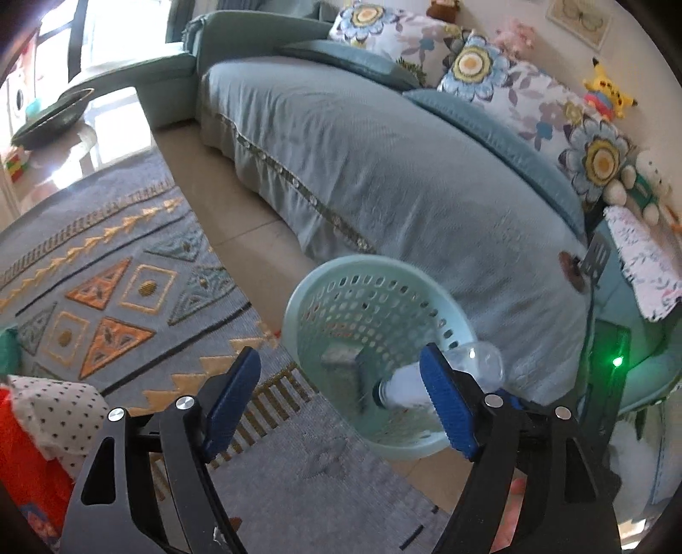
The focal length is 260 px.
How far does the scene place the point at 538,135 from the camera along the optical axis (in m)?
0.563

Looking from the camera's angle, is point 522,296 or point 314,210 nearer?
point 522,296

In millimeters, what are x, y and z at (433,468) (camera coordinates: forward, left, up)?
(498, -228, -462)

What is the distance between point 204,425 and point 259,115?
0.773 m

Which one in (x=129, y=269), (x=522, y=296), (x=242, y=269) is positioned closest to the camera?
(x=129, y=269)

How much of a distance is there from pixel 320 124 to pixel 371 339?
0.460m

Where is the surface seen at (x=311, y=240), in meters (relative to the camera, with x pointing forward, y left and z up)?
(0.677, 0.076, 0.108)

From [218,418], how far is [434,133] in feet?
2.132

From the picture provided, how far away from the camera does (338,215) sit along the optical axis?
0.583 m

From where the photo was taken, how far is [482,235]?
38.3cm

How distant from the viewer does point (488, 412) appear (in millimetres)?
66

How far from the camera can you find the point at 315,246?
676 mm

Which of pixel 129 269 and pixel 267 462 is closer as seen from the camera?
pixel 267 462

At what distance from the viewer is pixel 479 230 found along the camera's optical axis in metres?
0.384

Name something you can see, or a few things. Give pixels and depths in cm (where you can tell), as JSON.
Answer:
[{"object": "patterned rug", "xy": [107, 290]}, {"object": "blue-grey sofa", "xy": [384, 171], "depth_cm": 45.0}, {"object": "milk carton", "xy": [343, 362]}, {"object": "pale green perforated basket", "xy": [324, 277], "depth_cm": 32.5}, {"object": "bottle", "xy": [411, 385]}, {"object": "dark bowl", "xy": [51, 119]}]

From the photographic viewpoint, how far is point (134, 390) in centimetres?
13.2

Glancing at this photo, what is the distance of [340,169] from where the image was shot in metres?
0.514

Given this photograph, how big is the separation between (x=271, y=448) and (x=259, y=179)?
0.767m
